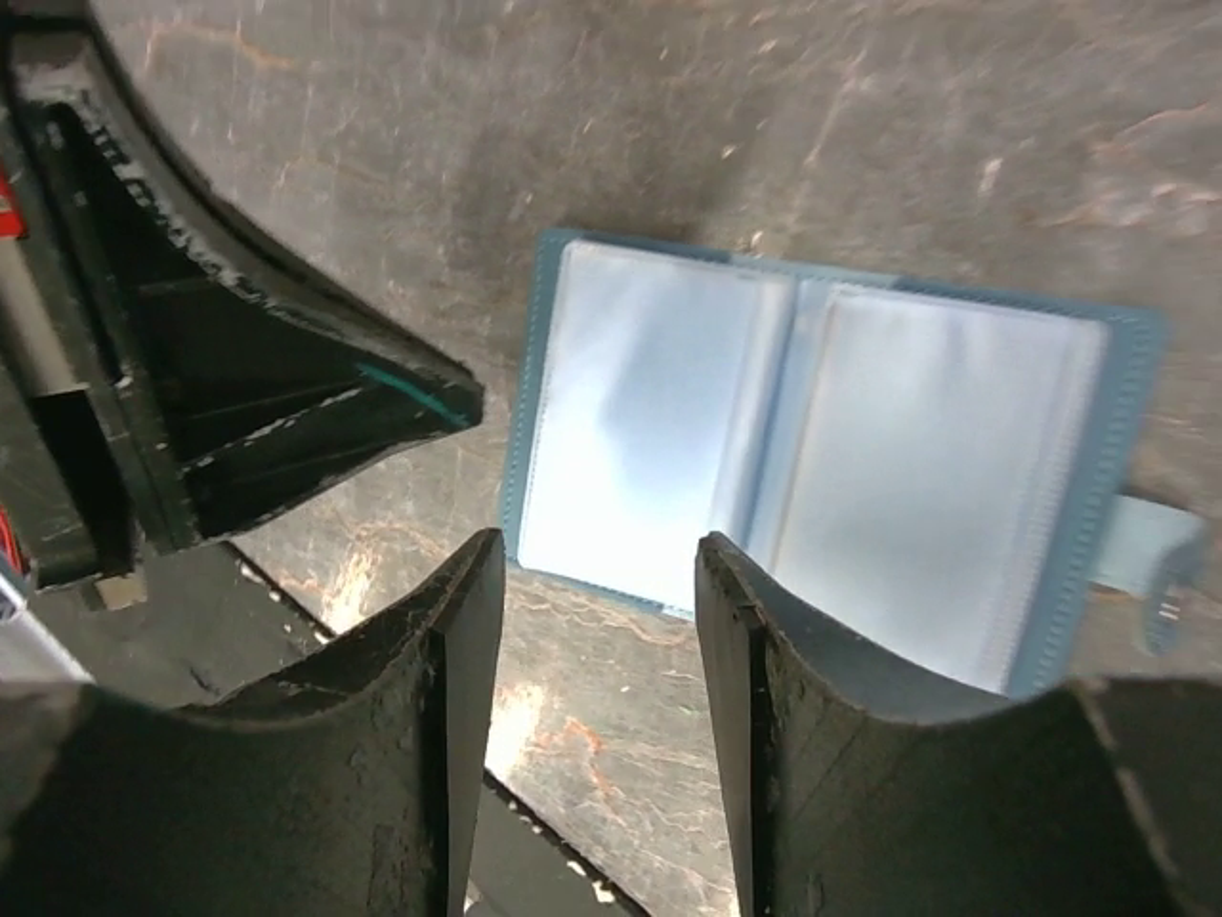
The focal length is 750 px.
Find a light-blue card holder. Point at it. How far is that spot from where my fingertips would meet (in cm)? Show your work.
Where the fingertips would meet: pixel (597, 549), depth ≈ 14.9 cm
Light-blue card holder: pixel (909, 447), depth ≈ 18.1 cm
Ahead = object depth − fingertip depth = 18.1 − 14.9 = 3.2 cm
Right of the fingertips ≈ 7.5 cm
Down from the fingertips ≈ -2.1 cm
Total distance = √(ahead² + right² + down²) = √(3.2² + 7.5² + (-2.1)²) = 8.4 cm
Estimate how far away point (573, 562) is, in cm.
21.5
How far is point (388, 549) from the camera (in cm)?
27.4
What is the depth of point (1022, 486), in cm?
17.1
